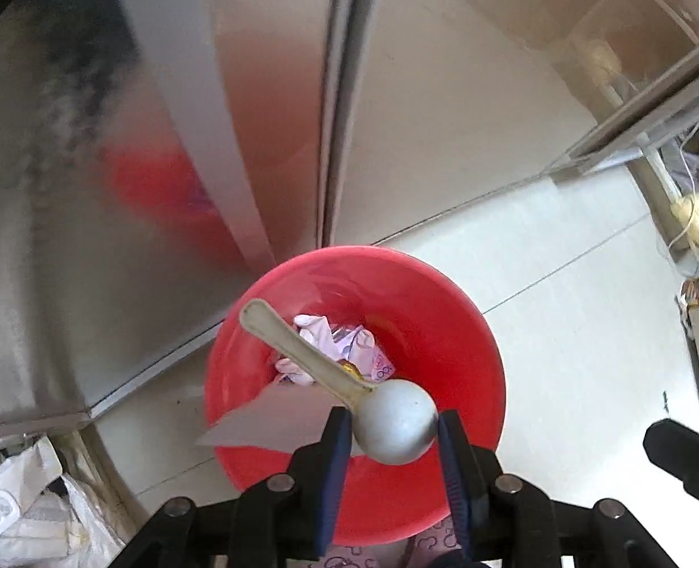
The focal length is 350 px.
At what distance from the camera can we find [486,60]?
0.484ft

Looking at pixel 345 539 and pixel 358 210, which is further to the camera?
pixel 358 210

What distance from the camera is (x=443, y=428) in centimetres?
9.7

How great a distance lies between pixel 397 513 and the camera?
0.222 m

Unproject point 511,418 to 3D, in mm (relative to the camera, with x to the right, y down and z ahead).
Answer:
(243, 201, 452)

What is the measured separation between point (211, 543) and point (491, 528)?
2.50 inches

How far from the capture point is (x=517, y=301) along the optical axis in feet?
1.637

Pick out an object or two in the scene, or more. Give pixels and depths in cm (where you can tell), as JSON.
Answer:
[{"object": "thin white flat scrap", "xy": [268, 426]}, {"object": "pale grey-white plastic spoon", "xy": [396, 421], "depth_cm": 11.1}, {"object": "round red plastic basin", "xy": [461, 309], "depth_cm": 23.1}]

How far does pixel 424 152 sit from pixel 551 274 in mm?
408

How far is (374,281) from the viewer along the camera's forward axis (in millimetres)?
282

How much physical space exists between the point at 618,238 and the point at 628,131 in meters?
0.286

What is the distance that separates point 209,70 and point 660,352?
0.858 m

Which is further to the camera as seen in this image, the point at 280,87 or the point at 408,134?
the point at 408,134

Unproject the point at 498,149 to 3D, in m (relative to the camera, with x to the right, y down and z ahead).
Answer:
(0.143, -0.138, 0.305)

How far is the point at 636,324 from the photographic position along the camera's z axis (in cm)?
52.2

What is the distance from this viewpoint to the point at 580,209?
22.23 inches

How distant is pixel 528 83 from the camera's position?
186 millimetres

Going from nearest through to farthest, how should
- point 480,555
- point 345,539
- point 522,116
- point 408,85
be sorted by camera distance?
point 480,555
point 408,85
point 345,539
point 522,116
